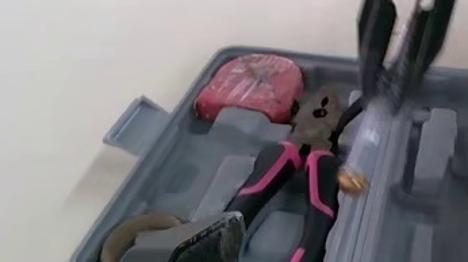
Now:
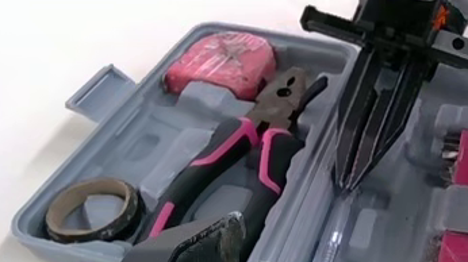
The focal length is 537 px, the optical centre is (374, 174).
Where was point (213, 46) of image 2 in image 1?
[240, 70]
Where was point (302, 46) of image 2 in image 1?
[329, 65]
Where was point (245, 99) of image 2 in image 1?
[280, 122]
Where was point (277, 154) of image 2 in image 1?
[325, 177]
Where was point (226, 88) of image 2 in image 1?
[260, 112]
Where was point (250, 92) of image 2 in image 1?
[285, 115]
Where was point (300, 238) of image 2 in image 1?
[363, 261]
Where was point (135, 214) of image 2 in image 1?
hidden
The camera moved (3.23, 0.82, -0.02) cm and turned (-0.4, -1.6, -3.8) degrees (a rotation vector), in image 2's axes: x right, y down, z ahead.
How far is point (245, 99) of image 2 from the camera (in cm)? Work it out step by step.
Match in image 1: (280, 122)
Lens distortion: small
Without the rotation = (280, 122) rotated by (0.4, 1.6, 3.8) degrees = (299, 113)
Disparity in x = 299 - 245 = 54 px
Pixels from centre = 299 - 374 = -75 px
Depth = (focal length * move right - pixels from centre * move ahead) / disparity = (537 * 3.23 - (-75) * (-0.02)) / 54 = (1734.51 - 1.5) / 54 = 1733.01 / 54 = 32.1 cm
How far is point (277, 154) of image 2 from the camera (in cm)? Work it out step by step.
Match in image 1: (325, 177)
Lens distortion: small
Without the rotation = (325, 177) rotated by (0.4, 1.6, 3.8) degrees = (340, 171)
Disparity in x = 340 - 277 = 63 px
Pixels from centre = 340 - 374 = -34 px
Depth = (focal length * move right - pixels from centre * move ahead) / disparity = (537 * 3.23 - (-34) * (-0.02)) / 63 = (1734.51 - 0.68) / 63 = 1733.83 / 63 = 27.5 cm
